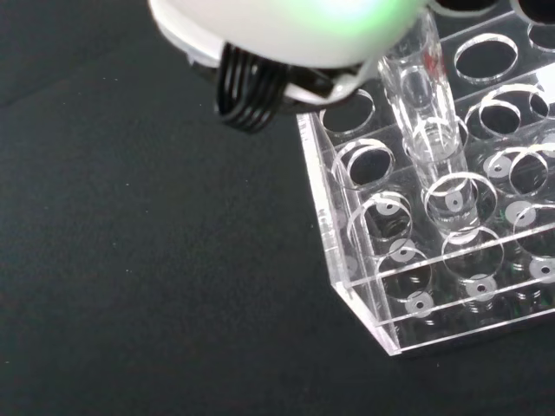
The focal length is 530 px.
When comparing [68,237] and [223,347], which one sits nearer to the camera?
[223,347]

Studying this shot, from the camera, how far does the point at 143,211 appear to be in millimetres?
303

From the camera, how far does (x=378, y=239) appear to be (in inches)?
9.14

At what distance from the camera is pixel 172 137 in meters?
0.325

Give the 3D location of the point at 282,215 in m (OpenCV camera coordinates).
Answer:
(0.001, 0.003, 0.263)

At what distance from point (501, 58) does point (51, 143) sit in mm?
290

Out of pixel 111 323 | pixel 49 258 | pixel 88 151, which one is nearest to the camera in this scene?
pixel 111 323

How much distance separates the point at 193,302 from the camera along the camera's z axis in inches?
10.14

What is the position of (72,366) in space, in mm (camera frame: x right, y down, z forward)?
(-104, 79, 267)

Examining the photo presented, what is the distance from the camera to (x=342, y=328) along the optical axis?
221 millimetres

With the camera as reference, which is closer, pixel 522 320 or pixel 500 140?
pixel 522 320

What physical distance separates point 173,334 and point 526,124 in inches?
7.31

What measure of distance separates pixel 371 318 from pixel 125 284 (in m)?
0.150

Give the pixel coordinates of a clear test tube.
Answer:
(426, 112)

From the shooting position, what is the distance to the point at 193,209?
0.288 metres

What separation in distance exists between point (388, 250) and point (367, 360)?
0.156 feet

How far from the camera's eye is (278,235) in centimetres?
25.8

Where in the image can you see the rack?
(374,303)

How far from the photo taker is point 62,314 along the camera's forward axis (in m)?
0.288
